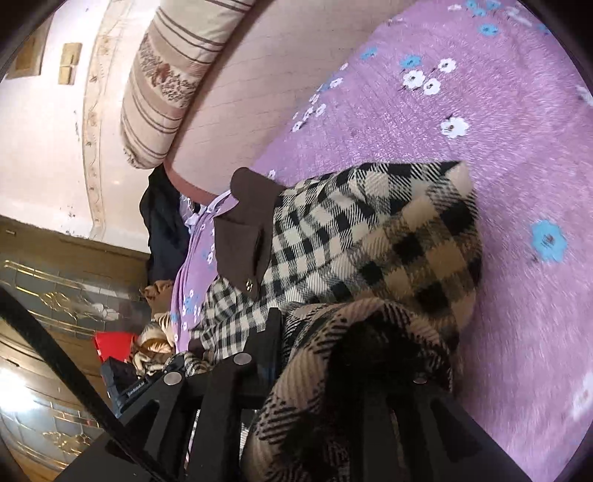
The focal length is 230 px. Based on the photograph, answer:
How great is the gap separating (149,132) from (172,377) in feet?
1.683

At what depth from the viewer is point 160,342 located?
23.19 inches

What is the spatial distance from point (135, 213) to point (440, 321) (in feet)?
4.443

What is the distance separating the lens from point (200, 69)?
27.9cm

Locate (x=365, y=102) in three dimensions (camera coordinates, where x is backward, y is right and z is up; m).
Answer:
(-0.183, 0.072, 0.152)

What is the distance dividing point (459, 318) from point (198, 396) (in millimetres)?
122

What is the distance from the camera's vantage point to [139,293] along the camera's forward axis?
3.693 ft

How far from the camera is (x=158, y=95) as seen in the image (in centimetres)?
31.2

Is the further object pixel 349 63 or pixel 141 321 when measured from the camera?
pixel 141 321

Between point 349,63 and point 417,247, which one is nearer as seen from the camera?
point 417,247

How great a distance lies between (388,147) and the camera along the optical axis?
0.502 ft

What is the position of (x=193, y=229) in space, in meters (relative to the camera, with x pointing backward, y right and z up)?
(-0.619, -0.290, 0.071)

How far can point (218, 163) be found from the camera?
465 mm

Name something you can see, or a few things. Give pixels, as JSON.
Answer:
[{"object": "wooden wardrobe", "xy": [55, 296]}, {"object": "brown collar", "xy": [248, 207]}, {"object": "coat", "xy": [370, 237]}]

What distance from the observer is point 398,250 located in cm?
10.7

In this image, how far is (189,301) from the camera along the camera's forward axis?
0.549 metres

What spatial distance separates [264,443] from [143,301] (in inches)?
55.29

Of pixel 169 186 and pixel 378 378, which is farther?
pixel 169 186
